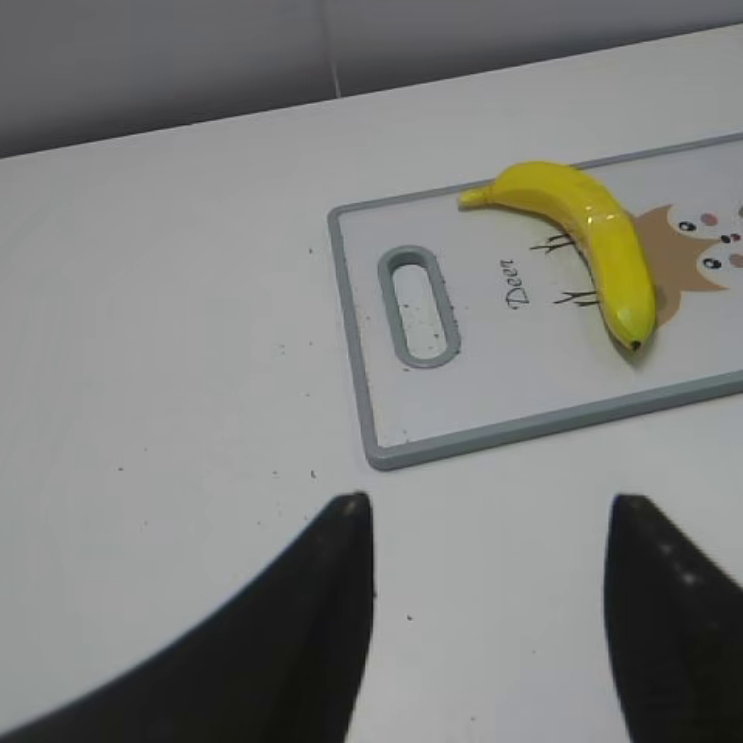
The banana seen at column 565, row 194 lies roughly 39.9 cm from the fingertips.
